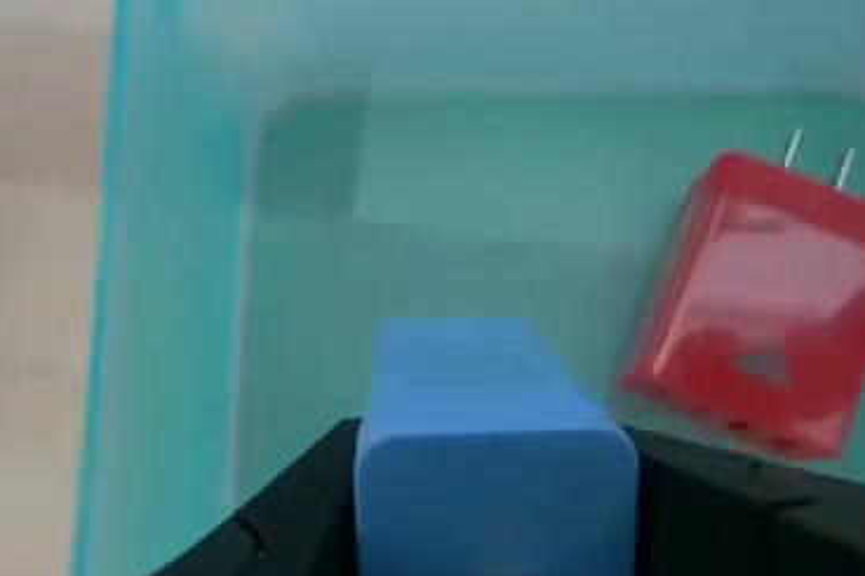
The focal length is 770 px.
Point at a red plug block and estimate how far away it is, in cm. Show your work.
Position in the image: (788, 266)
Edges: (728, 426), (816, 181)
Size in the image = √((816 − 728)² + (426 − 181)²) = 260 px
True size ≈ 5.5 cm
Depth = focal length × true size ÷ size in the image = 770 × 5.5 ÷ 260 = 16.3 cm
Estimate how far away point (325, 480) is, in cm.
8.1
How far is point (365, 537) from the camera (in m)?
0.077
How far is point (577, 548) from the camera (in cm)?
7.8
